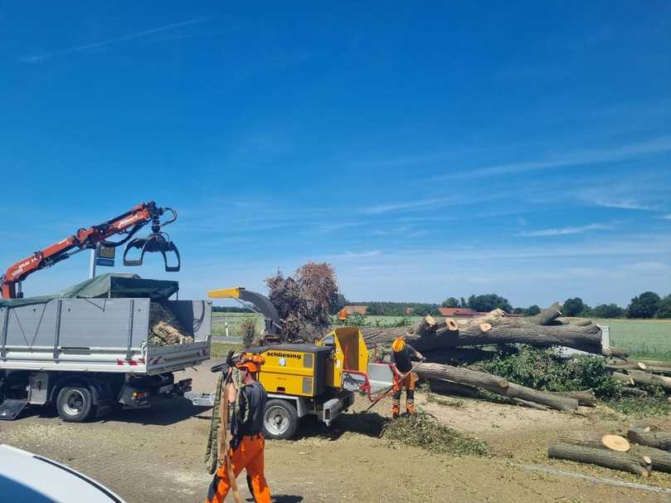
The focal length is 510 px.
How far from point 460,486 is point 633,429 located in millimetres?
3713

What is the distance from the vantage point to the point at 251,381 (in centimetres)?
552

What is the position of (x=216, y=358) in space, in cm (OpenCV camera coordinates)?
(-489, 439, 2117)

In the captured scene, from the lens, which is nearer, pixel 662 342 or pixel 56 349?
pixel 56 349

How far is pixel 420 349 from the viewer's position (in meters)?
14.5

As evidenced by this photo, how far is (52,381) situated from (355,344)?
625cm

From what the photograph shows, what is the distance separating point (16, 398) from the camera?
10969mm

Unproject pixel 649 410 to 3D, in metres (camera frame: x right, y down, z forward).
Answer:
(7.48, 3.78, 12.23)

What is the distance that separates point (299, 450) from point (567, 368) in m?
8.28

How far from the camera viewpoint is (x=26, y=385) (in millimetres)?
10859

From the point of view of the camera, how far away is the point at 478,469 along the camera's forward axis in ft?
24.1

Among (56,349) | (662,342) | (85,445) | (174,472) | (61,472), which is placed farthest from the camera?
(662,342)

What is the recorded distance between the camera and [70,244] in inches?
509

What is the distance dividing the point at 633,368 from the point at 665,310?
167ft

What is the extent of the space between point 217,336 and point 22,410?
20.3 metres

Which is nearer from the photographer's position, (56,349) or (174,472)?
(174,472)

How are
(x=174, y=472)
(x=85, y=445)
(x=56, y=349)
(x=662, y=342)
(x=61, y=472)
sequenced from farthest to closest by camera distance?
(x=662, y=342) → (x=56, y=349) → (x=85, y=445) → (x=174, y=472) → (x=61, y=472)

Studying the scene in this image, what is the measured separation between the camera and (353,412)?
11.3 metres

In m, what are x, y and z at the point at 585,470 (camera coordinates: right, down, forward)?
(3.61, 3.16, 7.43)

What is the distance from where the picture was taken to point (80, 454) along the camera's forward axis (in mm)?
8195

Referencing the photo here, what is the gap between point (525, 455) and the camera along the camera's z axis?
829 cm

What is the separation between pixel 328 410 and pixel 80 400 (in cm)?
524

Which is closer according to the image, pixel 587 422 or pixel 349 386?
pixel 349 386
